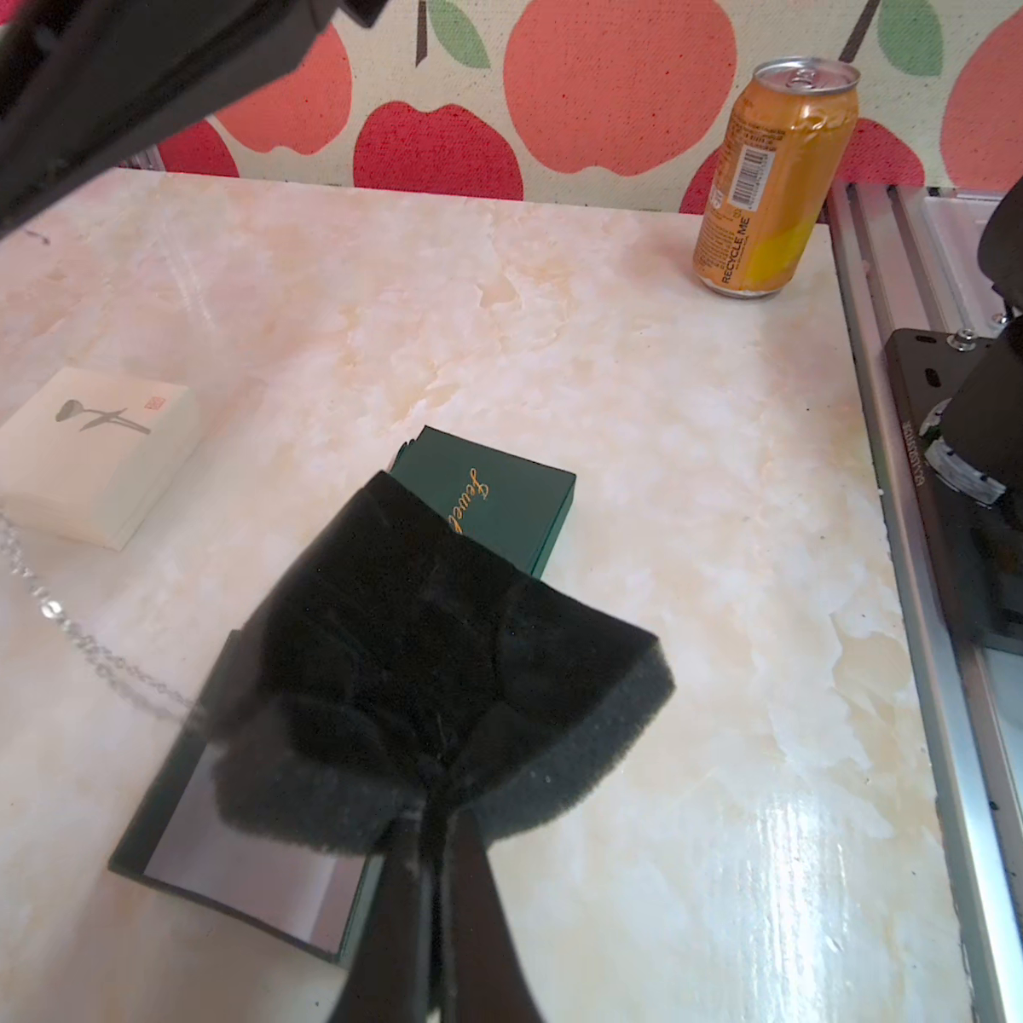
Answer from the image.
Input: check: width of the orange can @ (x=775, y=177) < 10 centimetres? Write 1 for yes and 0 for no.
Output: 1
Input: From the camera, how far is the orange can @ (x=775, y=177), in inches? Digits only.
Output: 13.0
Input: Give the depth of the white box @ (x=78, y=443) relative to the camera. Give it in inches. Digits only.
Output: 11.6
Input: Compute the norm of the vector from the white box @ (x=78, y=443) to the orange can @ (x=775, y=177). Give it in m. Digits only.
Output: 0.409
